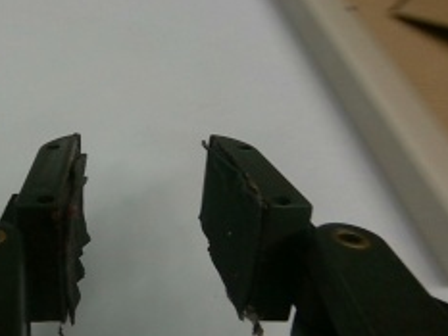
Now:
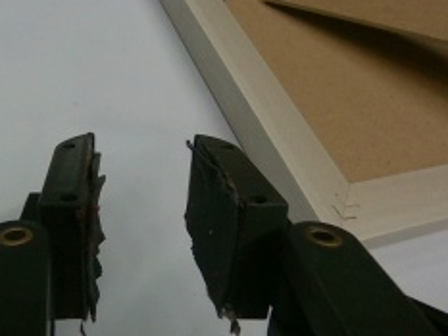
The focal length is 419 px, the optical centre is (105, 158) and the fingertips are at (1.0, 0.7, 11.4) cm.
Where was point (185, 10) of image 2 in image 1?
[311, 21]
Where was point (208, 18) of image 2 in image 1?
[335, 29]
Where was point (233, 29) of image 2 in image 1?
[362, 42]
